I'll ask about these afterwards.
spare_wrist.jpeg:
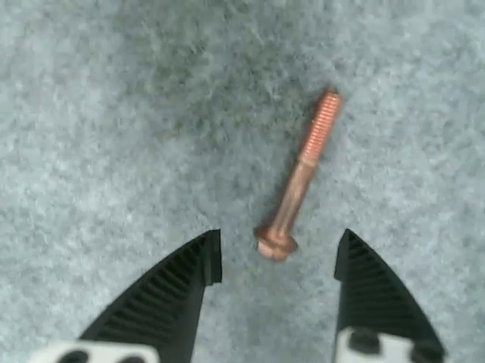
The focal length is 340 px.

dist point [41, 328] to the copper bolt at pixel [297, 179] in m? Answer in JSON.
{"estimate_m": 0.158}
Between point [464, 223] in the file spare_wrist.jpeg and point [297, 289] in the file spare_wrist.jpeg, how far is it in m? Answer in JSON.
{"estimate_m": 0.086}
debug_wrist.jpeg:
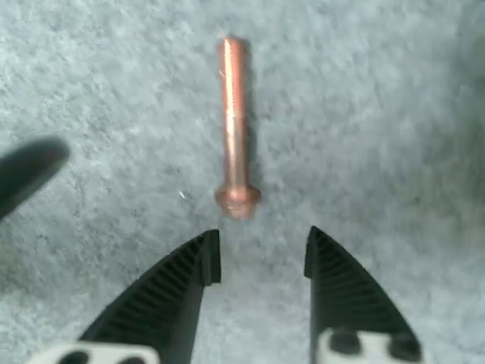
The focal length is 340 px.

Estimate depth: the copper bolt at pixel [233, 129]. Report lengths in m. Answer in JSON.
{"estimate_m": 0.146}
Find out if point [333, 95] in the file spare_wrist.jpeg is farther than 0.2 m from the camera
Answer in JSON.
{"estimate": false}
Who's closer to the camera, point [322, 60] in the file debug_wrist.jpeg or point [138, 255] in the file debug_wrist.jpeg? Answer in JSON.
{"estimate": "point [322, 60] in the file debug_wrist.jpeg"}
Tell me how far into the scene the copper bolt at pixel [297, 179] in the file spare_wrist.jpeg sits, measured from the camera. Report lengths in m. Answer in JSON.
{"estimate_m": 0.148}
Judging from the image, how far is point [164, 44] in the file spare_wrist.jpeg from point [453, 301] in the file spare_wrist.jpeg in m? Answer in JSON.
{"estimate_m": 0.187}
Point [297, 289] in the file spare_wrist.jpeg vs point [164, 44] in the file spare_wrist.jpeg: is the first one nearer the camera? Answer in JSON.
{"estimate": false}
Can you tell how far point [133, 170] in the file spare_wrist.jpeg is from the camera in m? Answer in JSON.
{"estimate_m": 0.155}
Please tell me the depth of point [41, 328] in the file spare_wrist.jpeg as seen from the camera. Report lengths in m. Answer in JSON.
{"estimate_m": 0.184}
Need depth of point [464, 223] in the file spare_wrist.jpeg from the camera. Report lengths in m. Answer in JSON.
{"estimate_m": 0.163}
